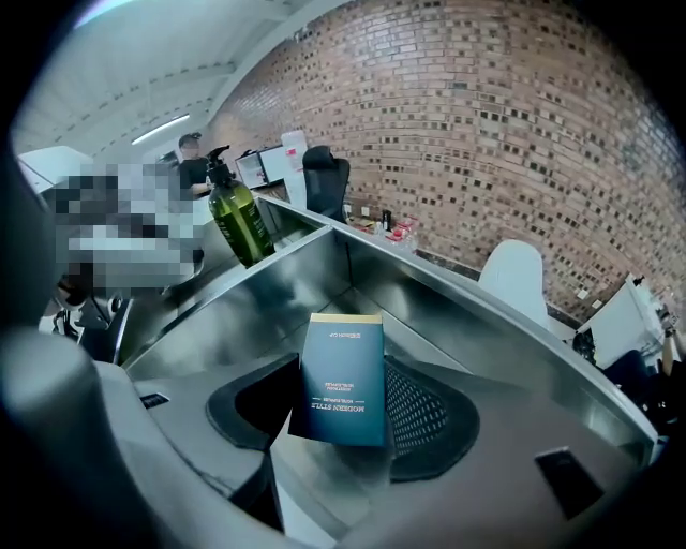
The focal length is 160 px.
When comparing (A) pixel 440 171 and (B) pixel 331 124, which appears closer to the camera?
(A) pixel 440 171

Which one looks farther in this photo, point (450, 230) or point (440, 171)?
point (450, 230)

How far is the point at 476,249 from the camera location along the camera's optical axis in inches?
54.52

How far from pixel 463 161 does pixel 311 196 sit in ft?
4.852

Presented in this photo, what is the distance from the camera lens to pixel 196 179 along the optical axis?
1.632 meters

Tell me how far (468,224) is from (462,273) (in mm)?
608

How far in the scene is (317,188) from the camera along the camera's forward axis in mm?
1506

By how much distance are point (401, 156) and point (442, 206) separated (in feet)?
2.122

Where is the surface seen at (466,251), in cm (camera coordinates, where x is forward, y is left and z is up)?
(147.8, -144.6, 24.2)

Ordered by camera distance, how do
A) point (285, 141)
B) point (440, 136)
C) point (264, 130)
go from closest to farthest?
1. point (440, 136)
2. point (285, 141)
3. point (264, 130)

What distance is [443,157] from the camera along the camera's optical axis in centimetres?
109.7

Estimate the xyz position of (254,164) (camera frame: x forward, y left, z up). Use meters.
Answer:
(2.294, 1.347, 1.850)

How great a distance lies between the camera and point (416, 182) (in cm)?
142.4

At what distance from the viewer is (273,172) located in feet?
7.578

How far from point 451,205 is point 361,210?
1147 millimetres

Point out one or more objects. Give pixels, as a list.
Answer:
- slim dark-teal carton [344,375]

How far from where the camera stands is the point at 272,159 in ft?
7.149

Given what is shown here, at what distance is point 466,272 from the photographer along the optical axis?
5.193ft
